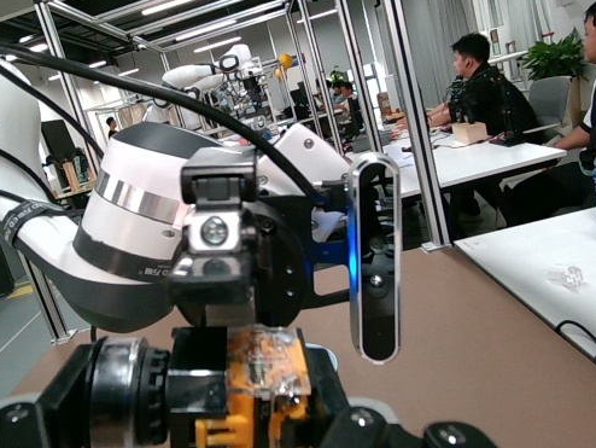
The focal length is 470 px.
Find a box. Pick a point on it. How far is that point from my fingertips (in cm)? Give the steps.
Where the fingertips would meet: pixel (206, 368), depth ≈ 16.4 cm
Box: pixel (466, 133), depth ≈ 255.2 cm
Ahead = object depth - fingertip depth = 255.2 - 16.4 = 238.8 cm
Right of the fingertips ≈ 127.0 cm
Down from the fingertips ≈ -41.8 cm
Straight-line distance = √(ahead² + right² + down²) = √(238.8² + 127.0² + (-41.8)²) = 273.7 cm
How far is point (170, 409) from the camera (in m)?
0.127
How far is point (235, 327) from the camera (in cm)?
15.0
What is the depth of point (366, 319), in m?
0.215
